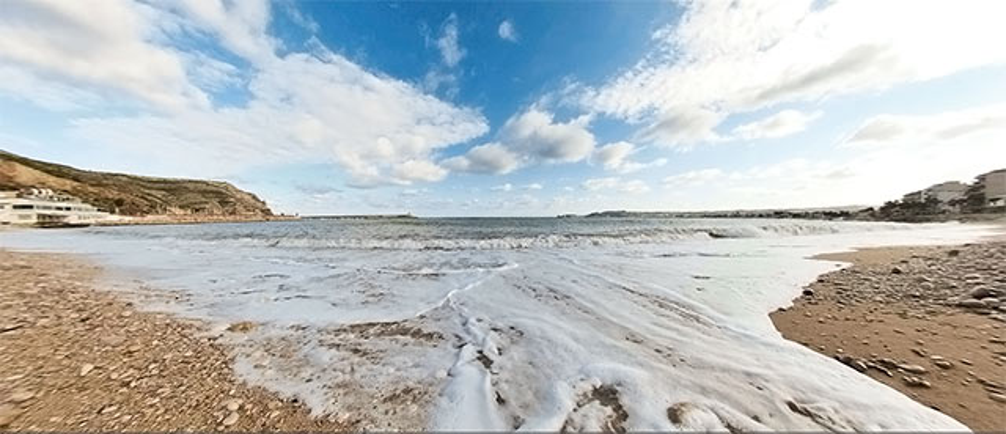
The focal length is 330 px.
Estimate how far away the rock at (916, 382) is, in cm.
315.4
